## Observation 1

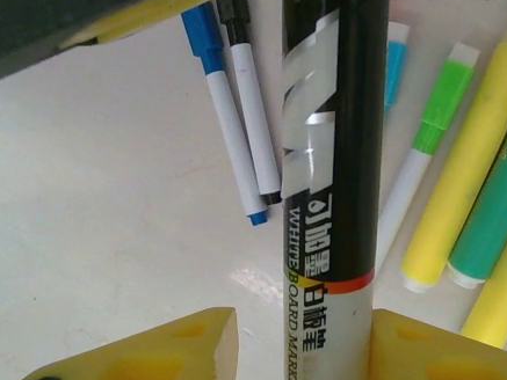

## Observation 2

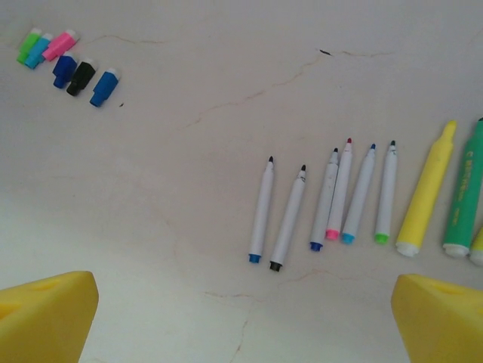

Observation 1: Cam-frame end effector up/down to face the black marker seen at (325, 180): up
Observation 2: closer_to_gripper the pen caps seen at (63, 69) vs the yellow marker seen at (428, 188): the yellow marker
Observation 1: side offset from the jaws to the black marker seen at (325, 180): 0.003 m right
